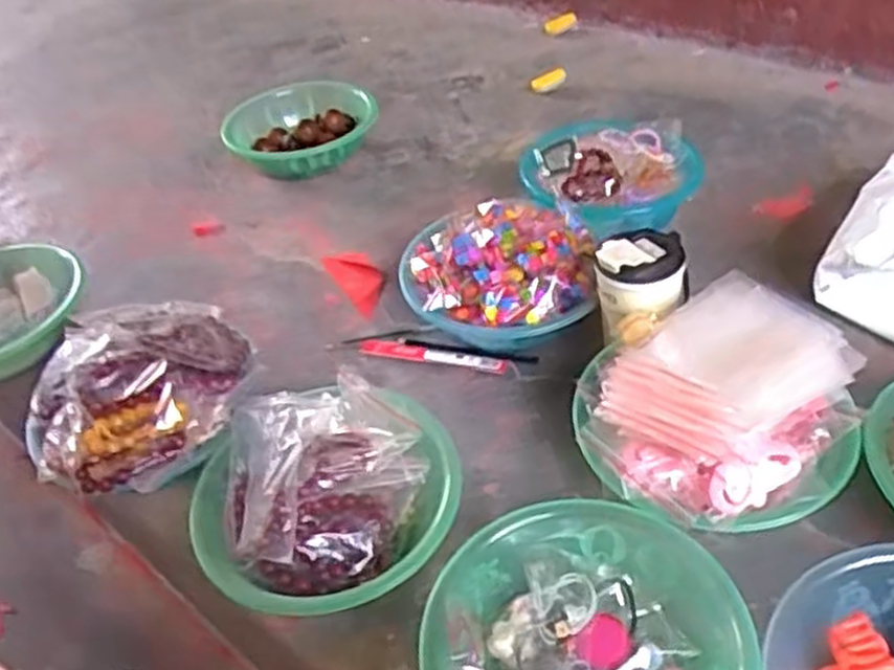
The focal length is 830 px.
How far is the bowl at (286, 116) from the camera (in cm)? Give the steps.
Endpoints: (228, 150), (376, 100)
Real size: about 25.1 cm
Size in pixels = sqrt((376 - 228)^2 + (150 - 100)^2) = 156 px
Distance = focal length * real size / size in pixels = 830 * 25.1 / 156 = 133.5 cm
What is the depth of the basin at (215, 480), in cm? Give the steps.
Endpoints: (189, 504), (460, 502)
Real size: about 24.7 cm
Size in pixels = sqrt((460 - 189)^2 + (504 - 502)^2) = 271 px
Distance = focal length * real size / size in pixels = 830 * 24.7 / 271 = 75.6 cm
